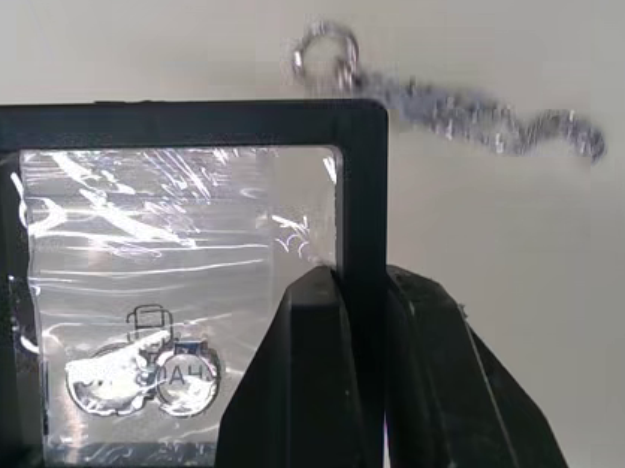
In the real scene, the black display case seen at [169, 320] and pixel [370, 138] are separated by 2 inches, point to point.
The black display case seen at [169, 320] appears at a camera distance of 4 inches.
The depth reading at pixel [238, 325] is 4 inches.
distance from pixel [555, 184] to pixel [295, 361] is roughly 5 inches
